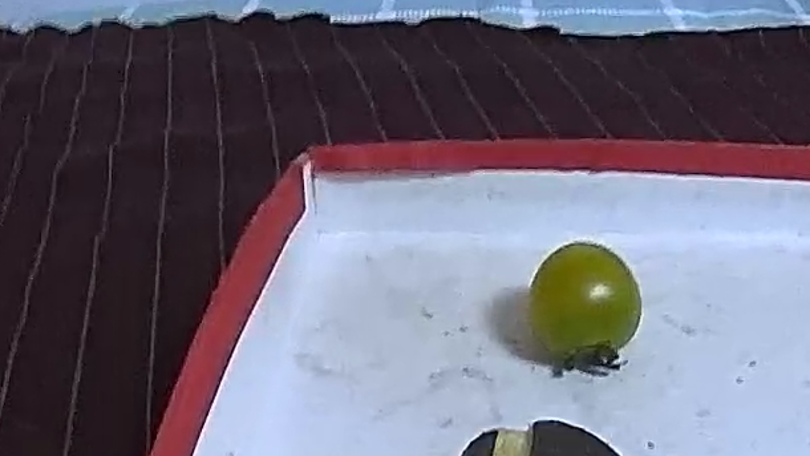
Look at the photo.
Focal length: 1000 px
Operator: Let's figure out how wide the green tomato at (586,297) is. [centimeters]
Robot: Roughly 3.4 cm.
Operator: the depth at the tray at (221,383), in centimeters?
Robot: Roughly 25.8 cm.
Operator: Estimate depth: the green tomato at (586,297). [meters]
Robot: Roughly 0.285 m.
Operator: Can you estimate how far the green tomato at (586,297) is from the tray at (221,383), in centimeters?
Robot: Roughly 10.5 cm.
